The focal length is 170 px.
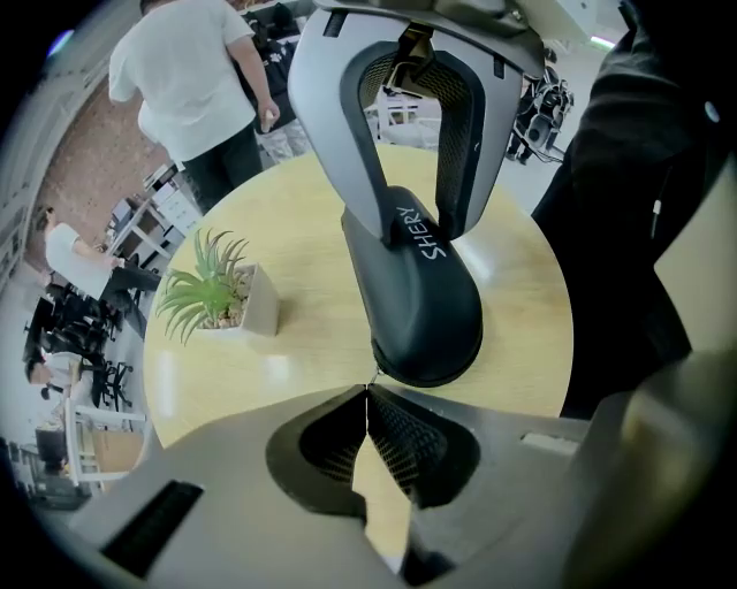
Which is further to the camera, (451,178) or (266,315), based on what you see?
(266,315)

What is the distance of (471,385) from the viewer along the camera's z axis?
109 millimetres

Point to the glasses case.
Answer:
[420,323]

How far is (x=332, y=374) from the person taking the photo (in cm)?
12.4

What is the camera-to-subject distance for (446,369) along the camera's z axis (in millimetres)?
82

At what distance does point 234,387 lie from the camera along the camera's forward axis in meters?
0.123

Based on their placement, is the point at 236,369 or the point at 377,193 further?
the point at 236,369

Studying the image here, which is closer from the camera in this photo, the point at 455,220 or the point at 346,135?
the point at 346,135

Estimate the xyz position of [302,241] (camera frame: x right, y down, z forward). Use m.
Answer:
(-0.075, -0.064, 0.190)

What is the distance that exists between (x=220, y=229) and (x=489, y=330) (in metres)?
0.392

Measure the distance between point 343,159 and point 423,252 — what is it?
6.2cm

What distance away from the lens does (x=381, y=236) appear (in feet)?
0.296

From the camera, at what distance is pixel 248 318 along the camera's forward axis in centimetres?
9.9

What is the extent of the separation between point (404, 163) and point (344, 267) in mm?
225

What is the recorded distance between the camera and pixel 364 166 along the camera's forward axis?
0.067 metres

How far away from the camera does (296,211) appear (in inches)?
8.66

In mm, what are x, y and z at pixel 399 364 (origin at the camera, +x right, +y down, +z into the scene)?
(16, 35, 85)
